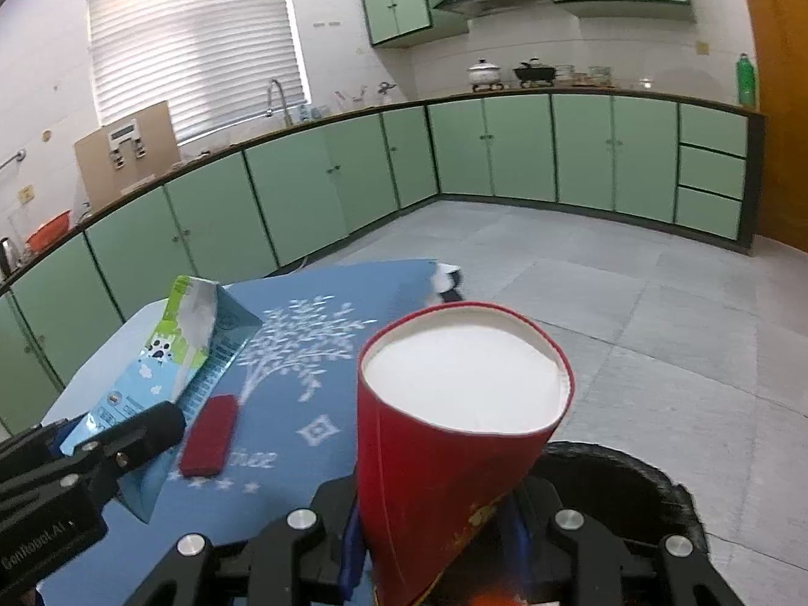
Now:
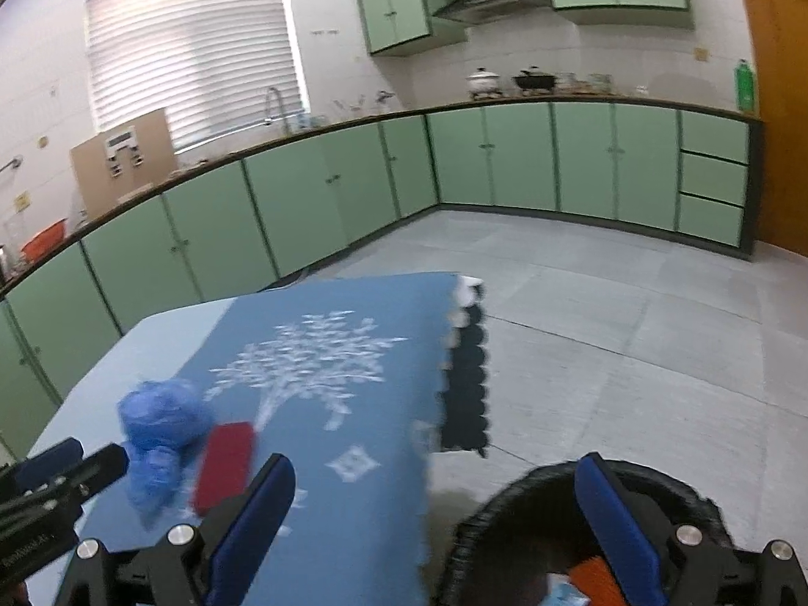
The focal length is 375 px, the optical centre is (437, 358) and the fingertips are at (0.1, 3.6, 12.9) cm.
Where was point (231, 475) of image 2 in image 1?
[215, 441]
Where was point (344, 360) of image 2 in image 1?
[321, 340]
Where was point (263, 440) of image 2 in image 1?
[244, 411]
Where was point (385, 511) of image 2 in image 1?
[341, 471]
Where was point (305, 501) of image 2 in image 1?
[274, 463]
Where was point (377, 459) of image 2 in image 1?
[338, 426]
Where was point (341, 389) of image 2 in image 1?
[316, 366]
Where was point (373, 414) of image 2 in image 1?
[341, 387]
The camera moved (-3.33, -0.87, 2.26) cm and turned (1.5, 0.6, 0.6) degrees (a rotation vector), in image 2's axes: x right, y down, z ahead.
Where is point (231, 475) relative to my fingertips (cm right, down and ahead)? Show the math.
Match in image 1: (215, 441)
Lens distortion: too large to triangulate
Depth ≈ 22.3 cm
Right of the camera ≈ -14.4 cm
Down from the camera ≈ 8.1 cm
Offset = (right, down, depth) − fingertips = (-14.4, 8.1, 22.3) − (0.1, 3.6, 12.9) = (-14.5, 4.5, 9.4) cm
If I closed now, would that point be between the fingertips? no
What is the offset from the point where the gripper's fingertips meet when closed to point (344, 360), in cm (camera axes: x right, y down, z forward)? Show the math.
Match in image 1: (321, 340)
Lens distortion: too large to triangulate
Depth ≈ 32.7 cm
Right of the camera ≈ -8.3 cm
Down from the camera ≈ 0.1 cm
Offset = (right, down, depth) − fingertips = (-8.3, 0.1, 32.7) − (0.1, 3.6, 12.9) = (-8.4, -3.5, 19.8) cm
If I closed now, would that point be between the fingertips? no
